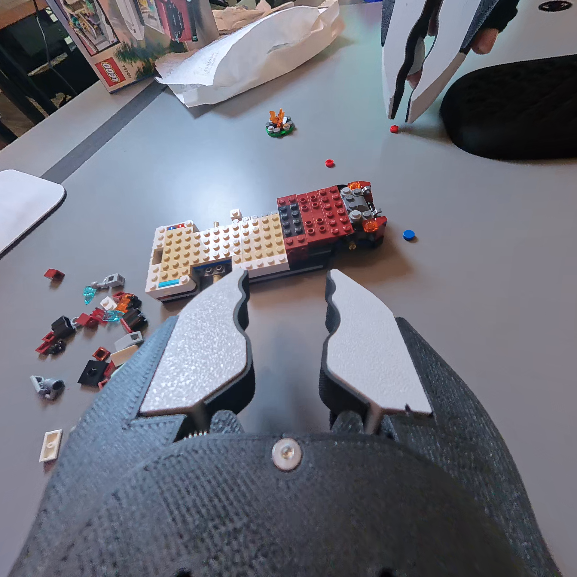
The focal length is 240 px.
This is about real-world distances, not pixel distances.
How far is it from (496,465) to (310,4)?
85.9 centimetres

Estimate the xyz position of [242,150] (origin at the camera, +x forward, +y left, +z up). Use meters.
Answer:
(0.277, 0.053, 0.158)

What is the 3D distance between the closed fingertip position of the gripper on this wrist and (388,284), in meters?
0.076

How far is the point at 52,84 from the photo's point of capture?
1307 mm

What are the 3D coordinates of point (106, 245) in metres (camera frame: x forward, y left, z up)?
(0.235, 0.177, 0.042)

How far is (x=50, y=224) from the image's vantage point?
26.5 centimetres

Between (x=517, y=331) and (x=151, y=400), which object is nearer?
(x=151, y=400)

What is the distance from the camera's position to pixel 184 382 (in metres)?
0.068

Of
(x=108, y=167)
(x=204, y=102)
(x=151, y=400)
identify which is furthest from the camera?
(x=204, y=102)

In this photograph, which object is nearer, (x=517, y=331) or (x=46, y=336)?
(x=517, y=331)

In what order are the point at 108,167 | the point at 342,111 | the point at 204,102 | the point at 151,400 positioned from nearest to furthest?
the point at 151,400 → the point at 342,111 → the point at 108,167 → the point at 204,102

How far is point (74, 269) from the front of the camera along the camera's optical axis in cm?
22.7

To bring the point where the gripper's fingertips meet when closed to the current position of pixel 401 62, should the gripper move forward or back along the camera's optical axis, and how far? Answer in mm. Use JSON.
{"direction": "forward", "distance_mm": 68}

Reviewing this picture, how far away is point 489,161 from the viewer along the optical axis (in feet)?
0.685

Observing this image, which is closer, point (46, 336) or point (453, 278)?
point (453, 278)

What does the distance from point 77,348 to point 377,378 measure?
8.68 inches

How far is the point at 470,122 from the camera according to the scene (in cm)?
21.1

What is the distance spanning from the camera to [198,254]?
0.609ft

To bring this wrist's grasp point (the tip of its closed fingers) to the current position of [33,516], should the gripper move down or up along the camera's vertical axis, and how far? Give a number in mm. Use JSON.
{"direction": "down", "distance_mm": 137}

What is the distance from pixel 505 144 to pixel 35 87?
5.521 ft

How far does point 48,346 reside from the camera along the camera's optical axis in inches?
7.40

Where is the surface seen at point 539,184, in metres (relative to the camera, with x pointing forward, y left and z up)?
(0.190, -0.196, 0.082)

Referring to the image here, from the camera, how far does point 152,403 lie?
0.063 metres

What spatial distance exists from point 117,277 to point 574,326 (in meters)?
0.315

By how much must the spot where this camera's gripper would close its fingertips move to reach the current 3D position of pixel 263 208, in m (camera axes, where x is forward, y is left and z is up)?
(0.082, 0.023, 0.066)

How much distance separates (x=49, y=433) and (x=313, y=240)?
0.210 metres

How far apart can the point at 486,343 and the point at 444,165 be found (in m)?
0.161
